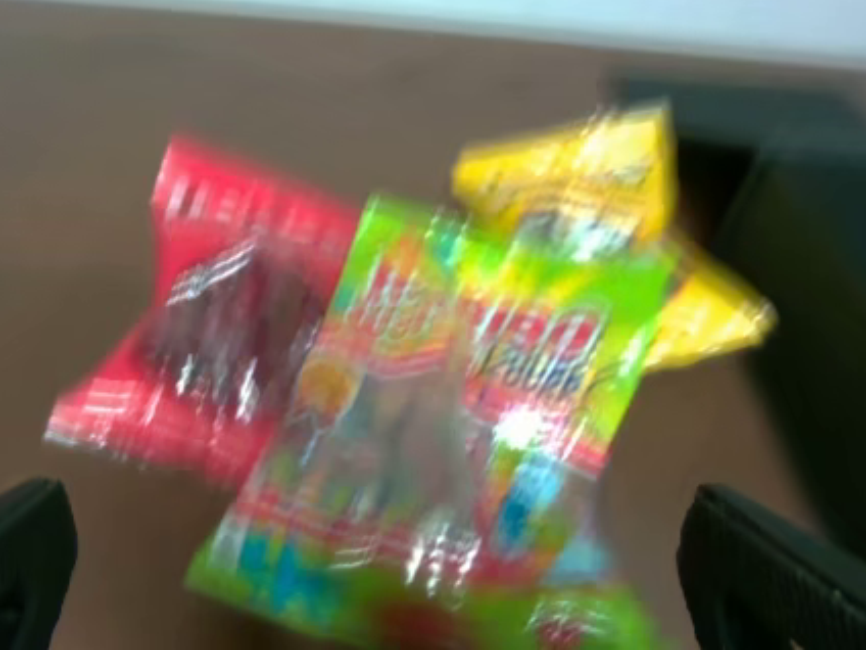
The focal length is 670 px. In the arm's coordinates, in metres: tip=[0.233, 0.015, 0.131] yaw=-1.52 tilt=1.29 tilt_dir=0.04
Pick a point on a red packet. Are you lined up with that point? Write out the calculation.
Red packet: at (178, 405)
Going straight down, the gripper lands: below the image
Gap right in the image ≈ -0.064 m
Gap up in the image ≈ 0.098 m
Image right, in the arm's axes = (cos(yaw), sin(yaw)) = (cos(-1.52), sin(-1.52)) = (0.051, -0.999)
Image up, in the arm's axes = (-sin(yaw), cos(yaw)) = (0.999, 0.051)
Move = gap right × image right + gap up × image up = -0.064 × (0.051, -0.999) + 0.098 × (0.999, 0.051) = (0.095, 0.069) m
Goal = tip + move = (0.233, 0.015) + (0.095, 0.069) = (0.328, 0.084) m
Distance to move = √(0.095² + 0.069²) = 0.117 m
Lined up (within 0.02 m)? 0.117 ≥ 0.02, so no
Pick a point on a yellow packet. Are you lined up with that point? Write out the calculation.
Yellow packet: at (568, 187)
Going straight down, the gripper lands: below the image
Gap right in the image ≈ 0.108 m
Gap up in the image ≈ 0.244 m
Image right, in the arm's axes = (cos(yaw), sin(yaw)) = (cos(-1.52), sin(-1.52)) = (0.051, -0.999)
Image up, in the arm's axes = (-sin(yaw), cos(yaw)) = (0.999, 0.051)
Move = gap right × image right + gap up × image up = 0.108 × (0.051, -0.999) + 0.244 × (0.999, 0.051) = (0.249, -0.095) m
Goal = tip + move = (0.233, 0.015) + (0.249, -0.095) = (0.482, -0.080) m
Distance to move = √(0.249² + (-0.095)²) = 0.267 m
Lined up (within 0.02 m)? 0.267 ≥ 0.02, so no
